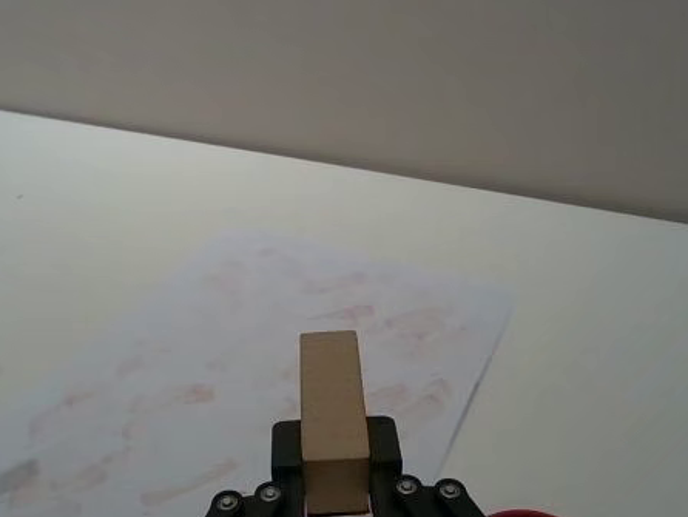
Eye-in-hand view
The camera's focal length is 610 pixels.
the stamp at (333, 417) depth (from camera) (inches): 6.7
the stamp at (333, 417) ↔ the surface at (147, 483) distance (inches): 5.6
the surface at (579, 14) distance from the surface at (543, 51) (inches): 1.2
the surface at (579, 14) depth value (inches): 15.3
